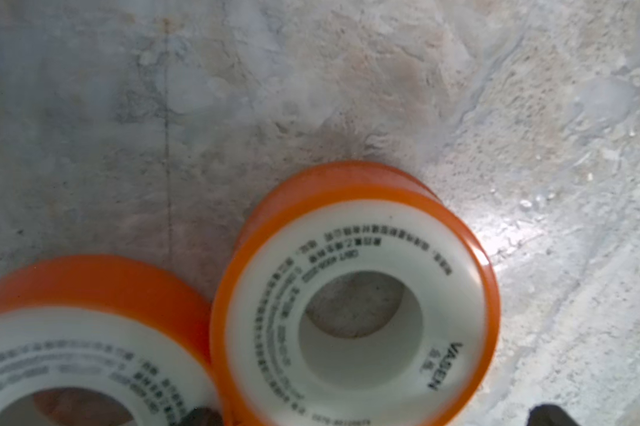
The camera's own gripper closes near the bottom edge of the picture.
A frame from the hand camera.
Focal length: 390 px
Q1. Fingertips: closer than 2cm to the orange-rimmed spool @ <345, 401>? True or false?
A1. true

